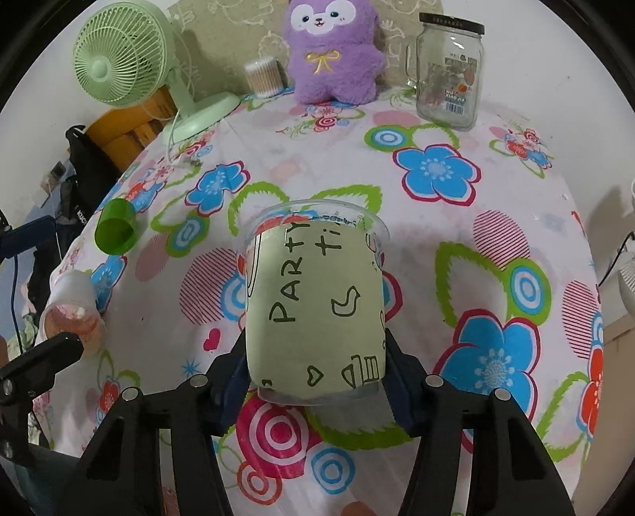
further back: the flowered tablecloth seen at <437, 175> or pixel <143, 106>	Pixel <143, 106>
pixel <268, 68> rearward offset from pixel <247, 353>	21.5 centimetres
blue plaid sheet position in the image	No blue plaid sheet in view
